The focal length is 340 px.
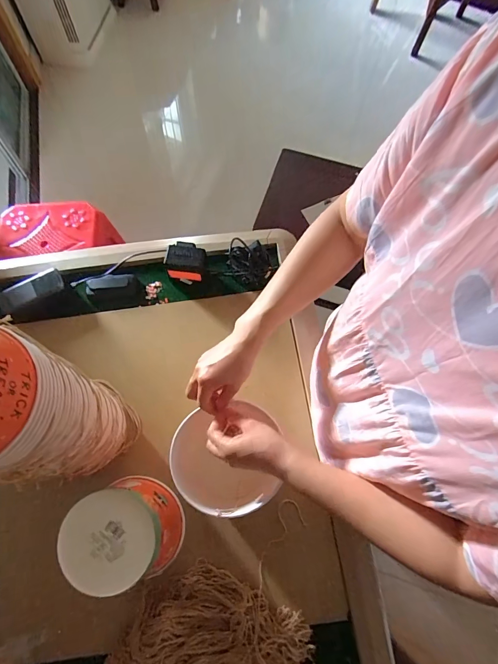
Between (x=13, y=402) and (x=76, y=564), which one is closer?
(x=13, y=402)

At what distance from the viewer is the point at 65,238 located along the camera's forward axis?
962 mm

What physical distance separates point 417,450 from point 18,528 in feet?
2.079

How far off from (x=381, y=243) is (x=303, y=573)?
1.668 ft

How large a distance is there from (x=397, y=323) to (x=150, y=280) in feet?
1.766

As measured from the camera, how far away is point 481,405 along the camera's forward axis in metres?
0.252

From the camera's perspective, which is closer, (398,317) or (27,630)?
(398,317)

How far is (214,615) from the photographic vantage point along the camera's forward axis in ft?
1.473

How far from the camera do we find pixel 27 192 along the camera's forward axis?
6.114 feet

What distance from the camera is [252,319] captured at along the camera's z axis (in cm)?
44.8

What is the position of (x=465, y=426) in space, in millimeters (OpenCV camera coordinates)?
(160, 76, 261)

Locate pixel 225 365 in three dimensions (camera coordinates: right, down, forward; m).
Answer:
(-0.035, 0.052, 0.439)

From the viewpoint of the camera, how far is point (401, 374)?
0.324m

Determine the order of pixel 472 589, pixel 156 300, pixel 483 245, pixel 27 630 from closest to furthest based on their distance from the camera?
1. pixel 483 245
2. pixel 472 589
3. pixel 27 630
4. pixel 156 300

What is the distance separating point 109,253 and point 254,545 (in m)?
0.651

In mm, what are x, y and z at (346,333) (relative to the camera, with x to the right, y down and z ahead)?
(105, 9, 391)

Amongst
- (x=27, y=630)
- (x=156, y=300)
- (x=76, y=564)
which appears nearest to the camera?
(x=76, y=564)

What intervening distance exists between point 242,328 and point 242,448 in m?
0.155

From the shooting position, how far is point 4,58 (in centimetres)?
203.5

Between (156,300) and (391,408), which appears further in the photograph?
(156,300)

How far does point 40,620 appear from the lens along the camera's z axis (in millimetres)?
441

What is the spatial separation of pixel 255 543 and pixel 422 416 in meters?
0.390

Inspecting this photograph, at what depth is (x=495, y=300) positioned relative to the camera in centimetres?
25.0
